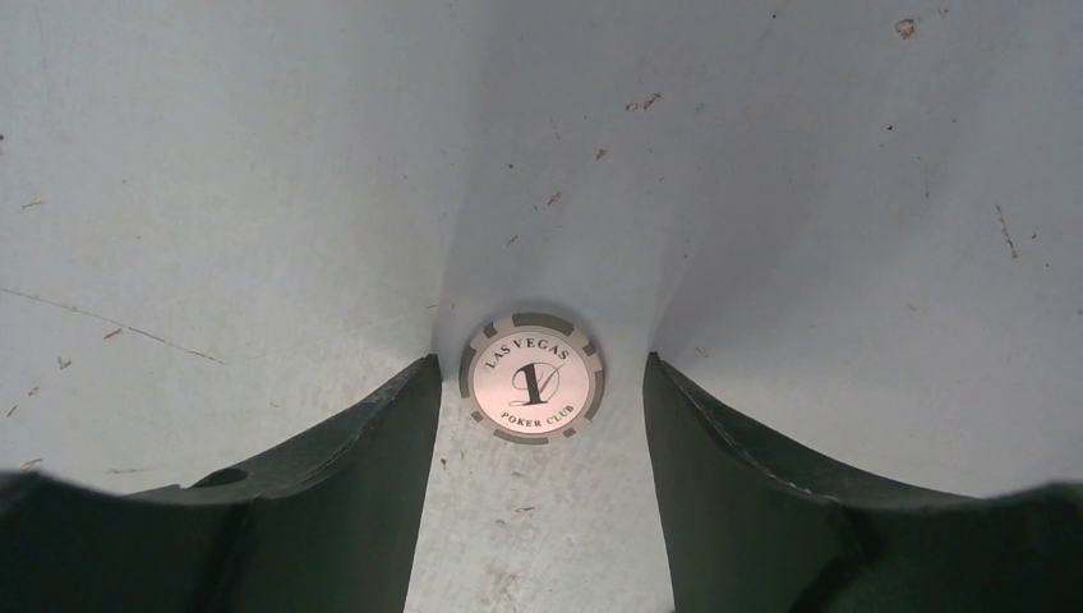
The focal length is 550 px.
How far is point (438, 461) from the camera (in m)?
0.164
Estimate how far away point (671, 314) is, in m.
0.145
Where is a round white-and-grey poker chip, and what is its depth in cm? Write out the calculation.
Position in the image: (531, 377)
Edge pixels: (460, 378), (603, 378)
Span in the image = 603 - 460 = 143 px
Actual span ≈ 3.9 cm
Distance = focal length * actual span / span in the image = 550 * 3.9 / 143 = 15.0 cm
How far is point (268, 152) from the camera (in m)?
0.133
